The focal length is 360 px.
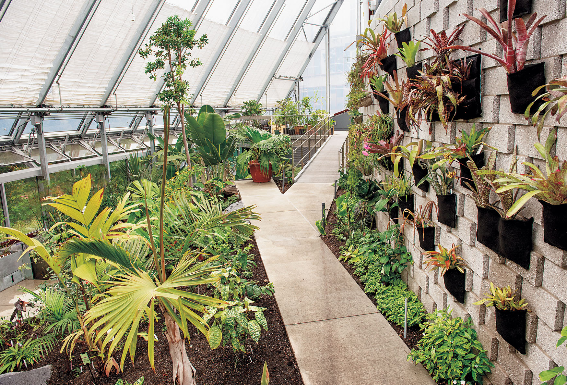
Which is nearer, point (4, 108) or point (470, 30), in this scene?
point (470, 30)

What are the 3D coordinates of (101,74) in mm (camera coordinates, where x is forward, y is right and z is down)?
(7793, -3973, -2586)

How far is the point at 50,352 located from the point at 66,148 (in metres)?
7.54

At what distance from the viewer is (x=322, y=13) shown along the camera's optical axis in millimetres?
16562

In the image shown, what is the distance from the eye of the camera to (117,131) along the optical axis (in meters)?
10.8

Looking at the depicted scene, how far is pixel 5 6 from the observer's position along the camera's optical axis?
5.11m

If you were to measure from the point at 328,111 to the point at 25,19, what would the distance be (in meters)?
13.5

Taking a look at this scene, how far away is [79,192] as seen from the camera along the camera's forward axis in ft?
6.96

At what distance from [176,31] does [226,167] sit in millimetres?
2950

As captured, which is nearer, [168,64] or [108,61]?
[108,61]

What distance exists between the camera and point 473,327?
7.18 feet

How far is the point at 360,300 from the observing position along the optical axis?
3236mm

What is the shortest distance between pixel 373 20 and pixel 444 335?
3.89 m

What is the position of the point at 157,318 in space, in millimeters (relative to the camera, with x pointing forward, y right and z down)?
(2400, -850, 847)

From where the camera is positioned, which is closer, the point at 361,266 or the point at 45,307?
the point at 45,307

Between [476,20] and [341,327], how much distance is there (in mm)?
2258

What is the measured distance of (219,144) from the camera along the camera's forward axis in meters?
7.30

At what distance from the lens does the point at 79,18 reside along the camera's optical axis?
625cm

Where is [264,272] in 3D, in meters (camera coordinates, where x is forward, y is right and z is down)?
(3.92, -0.21, 0.88)

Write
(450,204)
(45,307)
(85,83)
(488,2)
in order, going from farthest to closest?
(85,83), (45,307), (450,204), (488,2)

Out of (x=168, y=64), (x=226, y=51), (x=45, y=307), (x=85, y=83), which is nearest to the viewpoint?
(x=45, y=307)

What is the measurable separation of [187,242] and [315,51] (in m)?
17.0

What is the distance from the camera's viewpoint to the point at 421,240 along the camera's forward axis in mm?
2703
